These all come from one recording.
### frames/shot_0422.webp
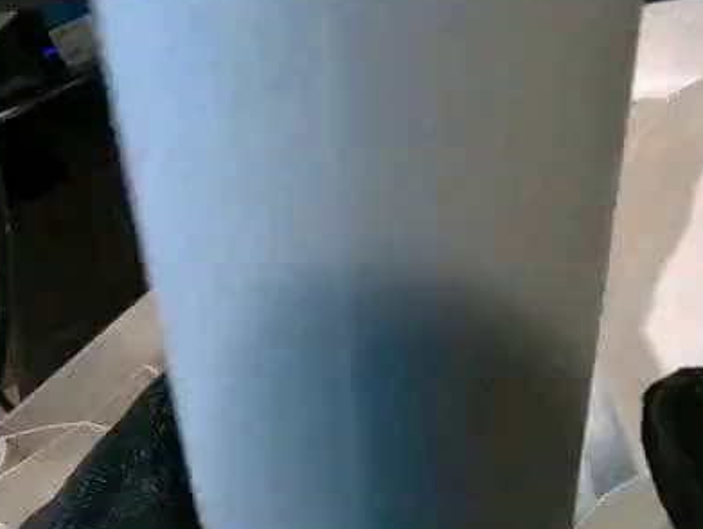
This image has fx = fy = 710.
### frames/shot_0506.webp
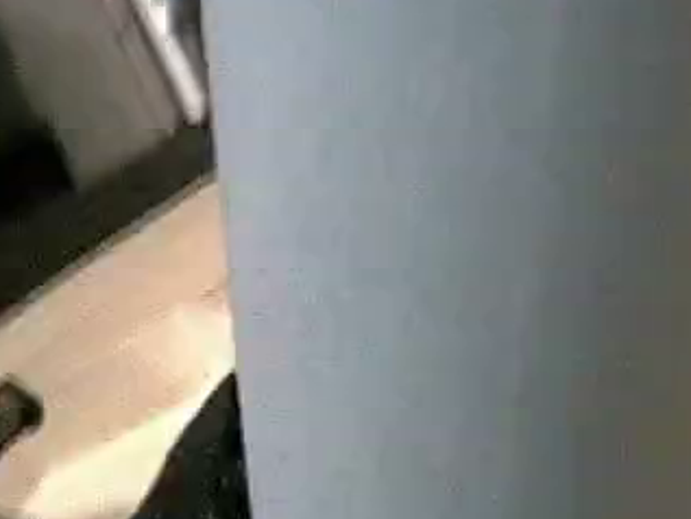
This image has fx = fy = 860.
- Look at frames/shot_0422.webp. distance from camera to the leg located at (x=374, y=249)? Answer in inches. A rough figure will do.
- 2 in
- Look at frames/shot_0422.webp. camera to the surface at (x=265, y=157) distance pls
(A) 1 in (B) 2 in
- B
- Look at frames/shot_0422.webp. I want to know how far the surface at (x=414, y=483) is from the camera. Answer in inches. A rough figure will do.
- 2 in
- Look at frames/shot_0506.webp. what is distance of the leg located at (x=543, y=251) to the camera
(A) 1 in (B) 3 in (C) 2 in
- C
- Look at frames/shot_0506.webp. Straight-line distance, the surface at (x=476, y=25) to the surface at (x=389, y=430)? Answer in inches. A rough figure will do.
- 1 in
